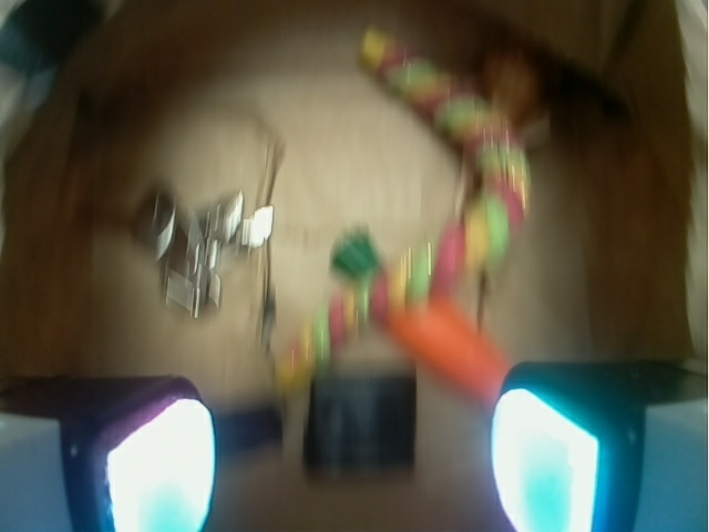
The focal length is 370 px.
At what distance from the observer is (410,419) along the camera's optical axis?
0.16 meters

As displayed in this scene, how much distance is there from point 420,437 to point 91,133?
0.22 metres

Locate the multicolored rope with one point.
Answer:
(493,155)

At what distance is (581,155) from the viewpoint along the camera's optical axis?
164mm

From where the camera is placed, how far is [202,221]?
176mm

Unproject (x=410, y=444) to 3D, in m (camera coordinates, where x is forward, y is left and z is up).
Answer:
(0.163, -0.033, -0.078)

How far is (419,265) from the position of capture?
0.478ft

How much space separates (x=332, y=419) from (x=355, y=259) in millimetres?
73

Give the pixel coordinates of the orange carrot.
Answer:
(449, 344)

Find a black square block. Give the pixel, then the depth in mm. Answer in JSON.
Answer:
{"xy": [361, 421], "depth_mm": 163}

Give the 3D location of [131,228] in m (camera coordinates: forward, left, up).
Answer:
(0.176, 0.101, 0.021)

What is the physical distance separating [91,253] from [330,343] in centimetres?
12.7

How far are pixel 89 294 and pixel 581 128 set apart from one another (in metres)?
0.25

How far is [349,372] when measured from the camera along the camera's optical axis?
0.16m

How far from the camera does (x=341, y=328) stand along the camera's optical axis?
0.16 metres

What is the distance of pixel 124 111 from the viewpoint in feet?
0.58

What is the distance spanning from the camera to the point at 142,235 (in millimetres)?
176
